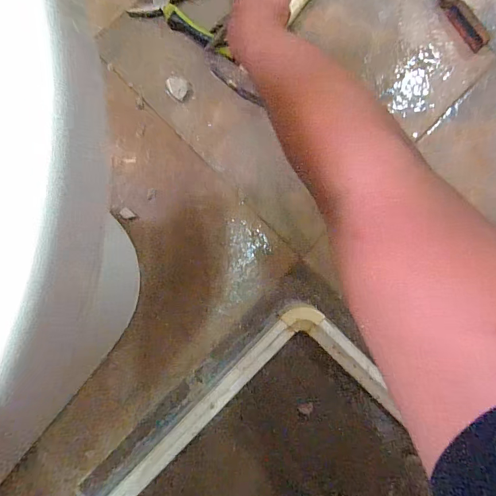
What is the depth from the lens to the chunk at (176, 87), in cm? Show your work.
Edge pixels: (177, 76), (177, 101)
Physical size parallel to the image plane ≈ 3.8 cm
Size in pixels = 101 - 76 = 25 px
Focal length ≈ 340 px
Depth = focal length * physical size / size in pixels = 340 * 3.8 / 25 = 51.7 cm
